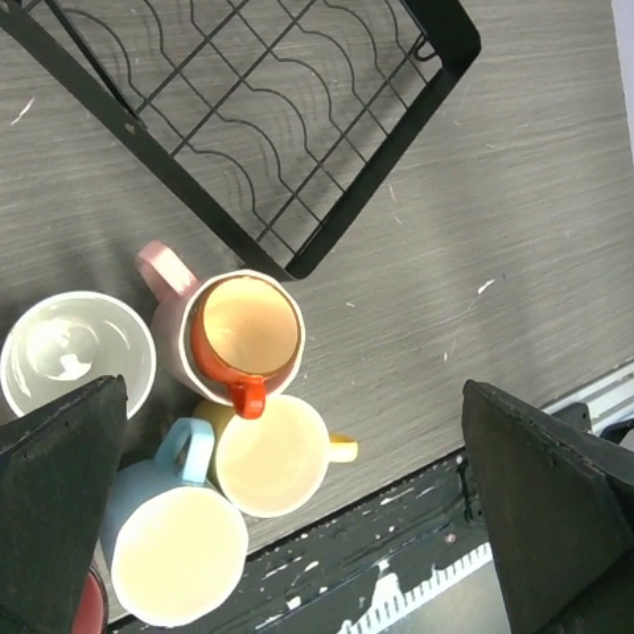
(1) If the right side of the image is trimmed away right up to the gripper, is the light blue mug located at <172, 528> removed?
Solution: no
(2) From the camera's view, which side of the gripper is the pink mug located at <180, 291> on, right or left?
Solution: left
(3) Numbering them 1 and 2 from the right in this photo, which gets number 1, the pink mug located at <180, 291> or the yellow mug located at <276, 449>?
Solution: the yellow mug
